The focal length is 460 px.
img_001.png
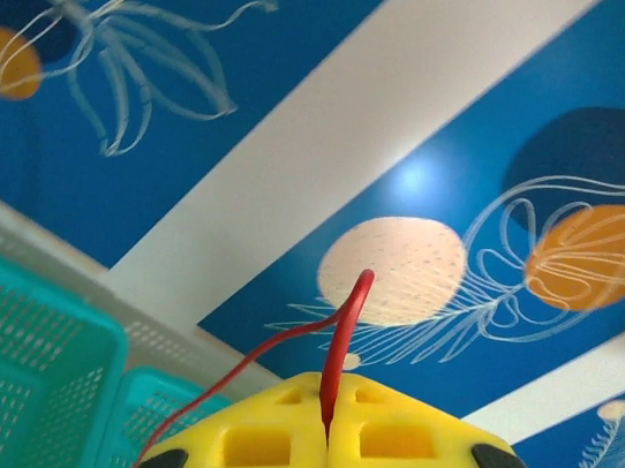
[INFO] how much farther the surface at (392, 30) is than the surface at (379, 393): 0.302 meters
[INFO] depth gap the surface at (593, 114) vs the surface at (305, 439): 0.361 meters
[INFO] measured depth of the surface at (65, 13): 0.370 meters
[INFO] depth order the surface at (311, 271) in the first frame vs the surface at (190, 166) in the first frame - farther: The surface at (311, 271) in the first frame
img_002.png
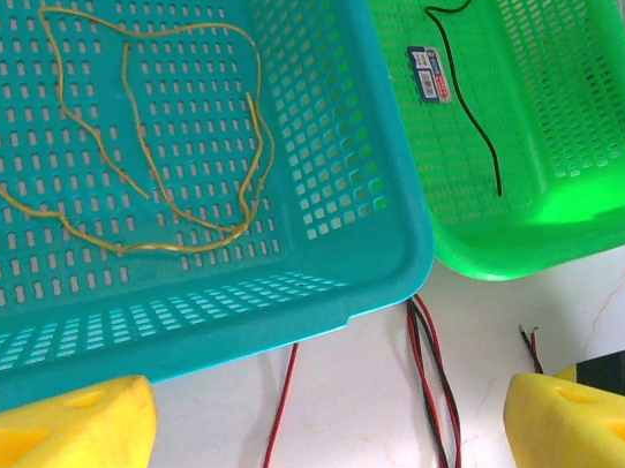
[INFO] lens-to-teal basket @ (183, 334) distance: 0.187 meters
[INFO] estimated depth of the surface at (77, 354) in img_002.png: 0.177 meters
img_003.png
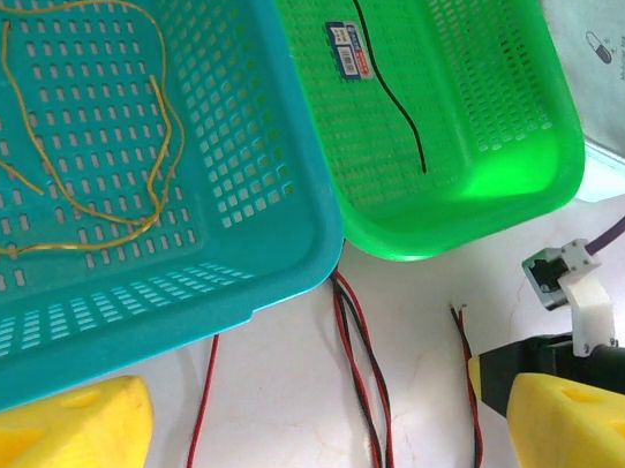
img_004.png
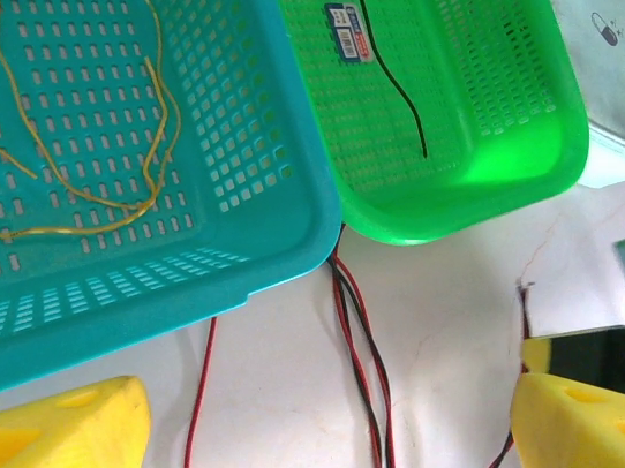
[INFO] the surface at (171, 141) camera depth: 0.301 meters
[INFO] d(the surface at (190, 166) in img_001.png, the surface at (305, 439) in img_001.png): 0.412 meters
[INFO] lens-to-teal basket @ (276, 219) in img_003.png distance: 0.257 meters
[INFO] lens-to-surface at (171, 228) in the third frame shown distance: 0.297 meters
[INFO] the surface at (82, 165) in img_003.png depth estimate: 0.281 meters
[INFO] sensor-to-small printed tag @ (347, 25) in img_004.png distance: 0.387 meters
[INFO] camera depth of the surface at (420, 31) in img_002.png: 0.412 meters
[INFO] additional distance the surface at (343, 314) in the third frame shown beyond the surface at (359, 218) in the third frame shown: 0.089 meters
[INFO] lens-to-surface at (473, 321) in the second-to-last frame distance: 0.407 meters
